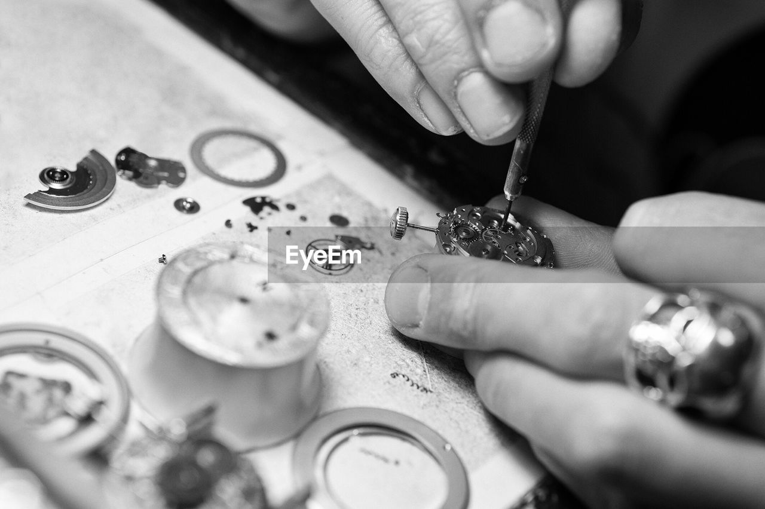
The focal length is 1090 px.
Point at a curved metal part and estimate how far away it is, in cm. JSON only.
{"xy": [233, 182], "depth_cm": 26.6}
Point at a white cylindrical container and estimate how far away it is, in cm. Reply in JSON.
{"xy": [232, 345], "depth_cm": 20.0}
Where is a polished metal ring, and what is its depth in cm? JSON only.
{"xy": [694, 352], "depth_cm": 19.1}
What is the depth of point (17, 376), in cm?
20.7
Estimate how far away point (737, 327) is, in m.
0.193
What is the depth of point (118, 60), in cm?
29.3
